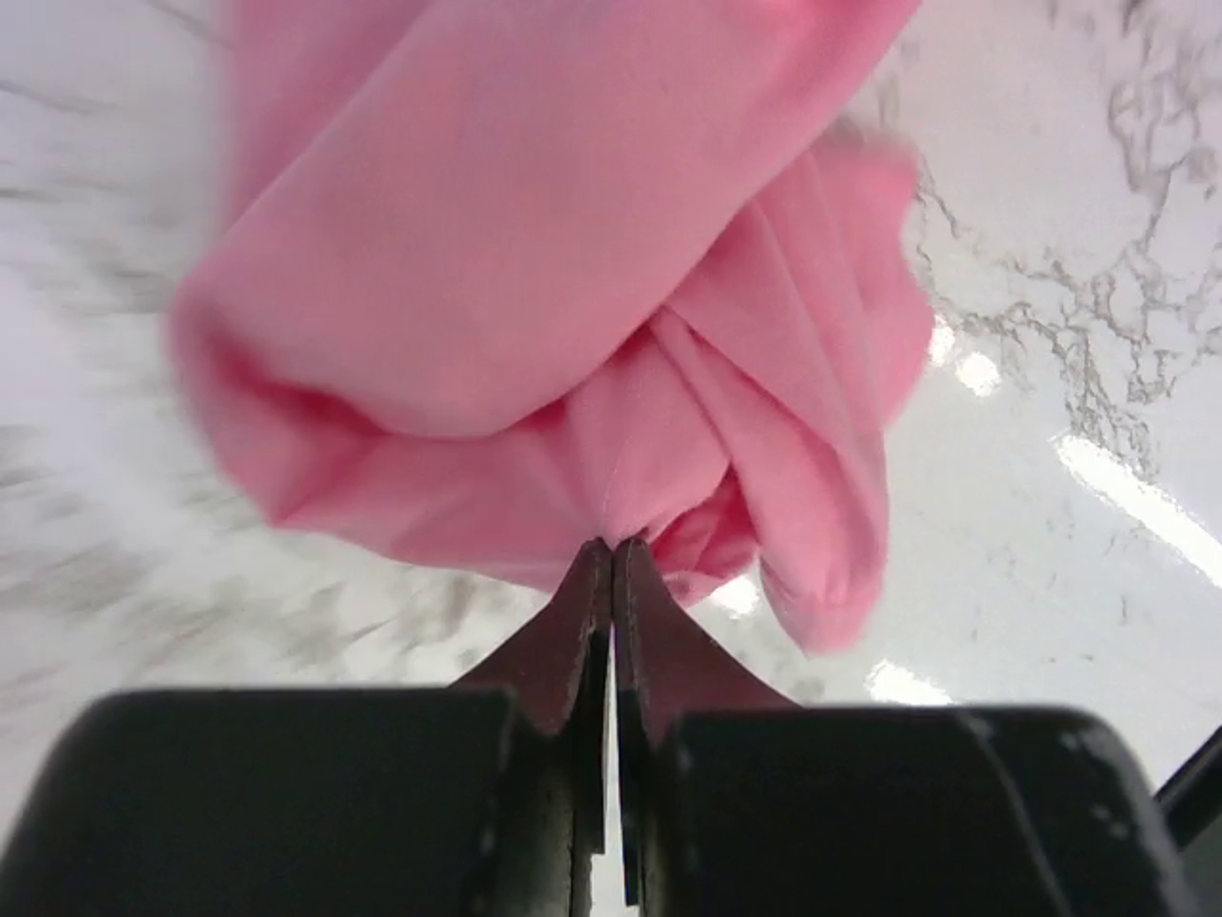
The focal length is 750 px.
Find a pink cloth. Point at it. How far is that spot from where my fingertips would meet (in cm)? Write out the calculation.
Where the fingertips would meet: pixel (613, 555), depth: about 14.9 cm
Pink cloth: pixel (541, 291), depth: about 16.3 cm
Ahead = object depth - fingertip depth = 16.3 - 14.9 = 1.4 cm
Right of the fingertips: about -1.6 cm
Down from the fingertips: about -5.6 cm
Straight-line distance = sqrt(ahead^2 + right^2 + down^2) = sqrt(1.4^2 + (-1.6)^2 + (-5.6)^2) = 6.0 cm
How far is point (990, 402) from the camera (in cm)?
25.6
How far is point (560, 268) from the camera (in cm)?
16.1
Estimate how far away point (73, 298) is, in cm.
21.6
